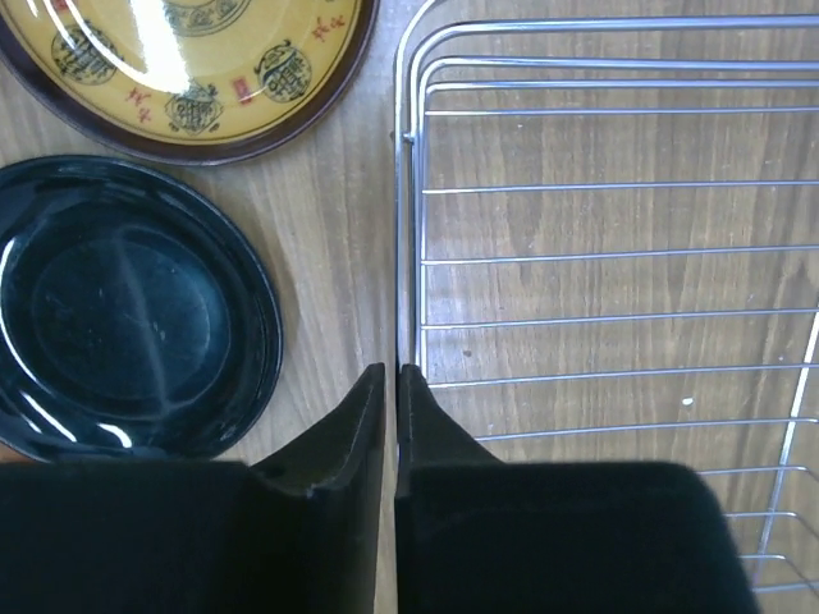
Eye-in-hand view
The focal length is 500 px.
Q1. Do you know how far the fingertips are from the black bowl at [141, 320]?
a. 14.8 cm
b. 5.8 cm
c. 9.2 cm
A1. a

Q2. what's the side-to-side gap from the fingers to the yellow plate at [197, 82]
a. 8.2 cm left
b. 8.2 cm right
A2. a

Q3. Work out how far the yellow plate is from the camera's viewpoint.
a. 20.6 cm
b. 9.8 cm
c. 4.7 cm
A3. a

